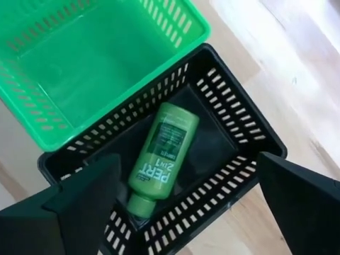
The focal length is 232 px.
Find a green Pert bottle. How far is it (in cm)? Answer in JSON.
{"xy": [162, 152], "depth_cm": 19.6}
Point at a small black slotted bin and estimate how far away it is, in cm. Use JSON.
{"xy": [229, 106], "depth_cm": 20.3}
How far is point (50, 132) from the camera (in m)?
0.170
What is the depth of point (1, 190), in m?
0.201
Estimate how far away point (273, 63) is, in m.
0.247
